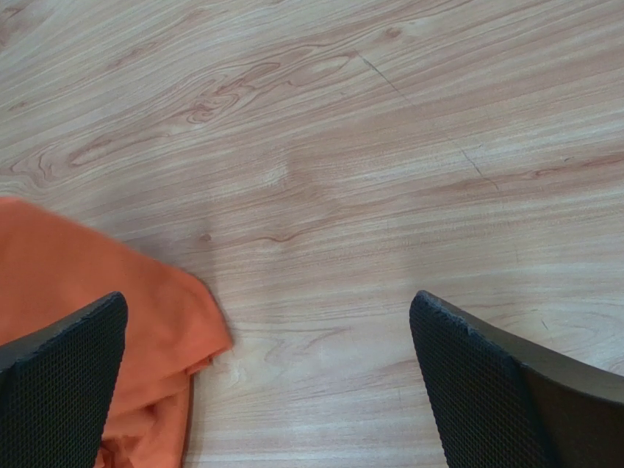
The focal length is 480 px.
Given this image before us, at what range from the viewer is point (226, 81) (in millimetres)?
352

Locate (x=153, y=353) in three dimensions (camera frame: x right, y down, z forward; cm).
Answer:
(-9.2, 6.9, 26.8)

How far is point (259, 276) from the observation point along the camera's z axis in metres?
0.304

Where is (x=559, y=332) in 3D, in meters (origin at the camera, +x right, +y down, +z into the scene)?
(0.118, 0.047, 0.236)

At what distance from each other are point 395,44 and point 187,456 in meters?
0.294

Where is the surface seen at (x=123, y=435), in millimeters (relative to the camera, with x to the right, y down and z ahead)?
(-117, 125, 282)

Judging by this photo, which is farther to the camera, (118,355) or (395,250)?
(395,250)

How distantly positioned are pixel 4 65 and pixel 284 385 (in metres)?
0.453

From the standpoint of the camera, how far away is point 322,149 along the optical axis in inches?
12.12

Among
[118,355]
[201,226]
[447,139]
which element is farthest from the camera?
[201,226]

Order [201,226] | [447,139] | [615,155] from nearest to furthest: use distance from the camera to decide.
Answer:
[615,155] < [447,139] < [201,226]

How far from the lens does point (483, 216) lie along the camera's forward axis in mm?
261

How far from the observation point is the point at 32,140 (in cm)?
42.8

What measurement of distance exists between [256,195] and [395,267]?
4.18 inches

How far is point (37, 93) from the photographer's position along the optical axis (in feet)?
1.448

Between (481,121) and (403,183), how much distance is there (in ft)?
0.176

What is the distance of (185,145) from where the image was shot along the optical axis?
0.353 m

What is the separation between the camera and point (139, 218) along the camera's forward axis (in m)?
0.354

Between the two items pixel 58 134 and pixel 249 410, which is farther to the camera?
pixel 58 134

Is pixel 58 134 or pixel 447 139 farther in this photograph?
pixel 58 134

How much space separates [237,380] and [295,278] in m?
0.073

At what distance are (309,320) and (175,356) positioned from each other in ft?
0.274

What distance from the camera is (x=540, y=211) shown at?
252 millimetres
